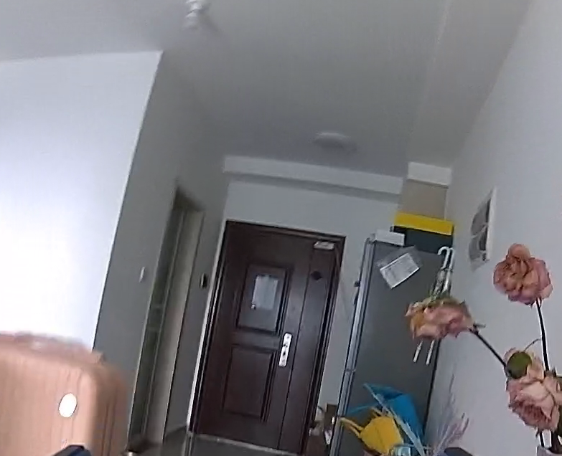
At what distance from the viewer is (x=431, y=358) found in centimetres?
310.7

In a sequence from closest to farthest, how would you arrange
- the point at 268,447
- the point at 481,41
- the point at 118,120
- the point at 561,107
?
the point at 561,107 → the point at 481,41 → the point at 118,120 → the point at 268,447

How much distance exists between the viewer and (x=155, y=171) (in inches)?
137.68

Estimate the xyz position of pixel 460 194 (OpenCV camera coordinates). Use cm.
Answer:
(115.4, -24.3, 332.9)

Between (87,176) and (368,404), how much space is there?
2178mm

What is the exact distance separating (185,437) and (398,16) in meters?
3.970

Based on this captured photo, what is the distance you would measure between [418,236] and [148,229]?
5.870 ft

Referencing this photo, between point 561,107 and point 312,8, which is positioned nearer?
point 561,107

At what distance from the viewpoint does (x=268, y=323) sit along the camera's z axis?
500.8cm

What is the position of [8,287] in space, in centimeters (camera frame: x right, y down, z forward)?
(-169.4, 31.8, 300.6)

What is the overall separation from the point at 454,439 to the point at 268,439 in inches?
114.49

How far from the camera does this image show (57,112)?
3263 mm

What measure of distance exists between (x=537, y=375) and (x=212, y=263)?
467.3 cm

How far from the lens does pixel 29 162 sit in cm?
319.7

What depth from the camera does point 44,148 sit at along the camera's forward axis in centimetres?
320.6

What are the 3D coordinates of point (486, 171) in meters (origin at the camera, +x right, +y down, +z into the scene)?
(1.044, -0.317, 2.597)

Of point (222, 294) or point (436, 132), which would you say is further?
point (222, 294)

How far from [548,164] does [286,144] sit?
3098 millimetres

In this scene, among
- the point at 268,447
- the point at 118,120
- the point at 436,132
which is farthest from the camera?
the point at 268,447

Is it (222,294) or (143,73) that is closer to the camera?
(143,73)

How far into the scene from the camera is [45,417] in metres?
0.688

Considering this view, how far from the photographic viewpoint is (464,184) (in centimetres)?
318.3

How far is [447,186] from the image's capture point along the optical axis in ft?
12.876
